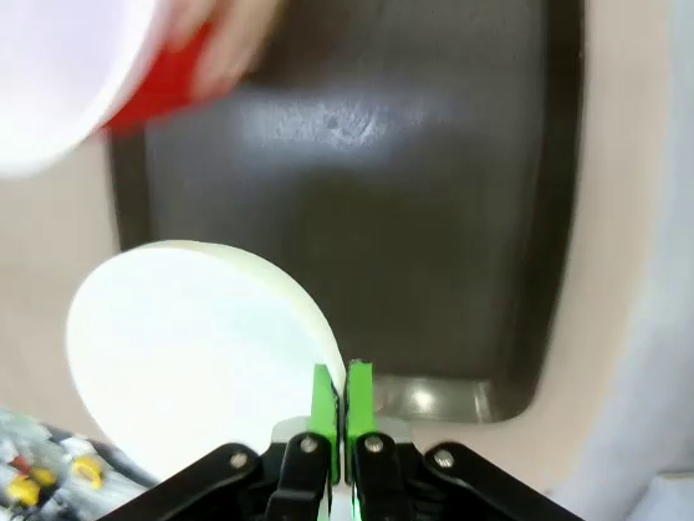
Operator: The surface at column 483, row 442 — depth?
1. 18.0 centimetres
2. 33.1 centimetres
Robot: 2
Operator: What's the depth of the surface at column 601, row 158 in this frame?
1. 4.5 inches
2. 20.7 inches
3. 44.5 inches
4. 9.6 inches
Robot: 4
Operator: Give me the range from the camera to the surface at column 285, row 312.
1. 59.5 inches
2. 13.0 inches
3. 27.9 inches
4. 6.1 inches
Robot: 4
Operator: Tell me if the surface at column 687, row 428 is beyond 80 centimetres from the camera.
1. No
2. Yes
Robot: 2
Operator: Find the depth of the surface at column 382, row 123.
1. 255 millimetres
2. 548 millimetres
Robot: 1
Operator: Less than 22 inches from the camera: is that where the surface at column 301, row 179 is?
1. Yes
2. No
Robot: 1
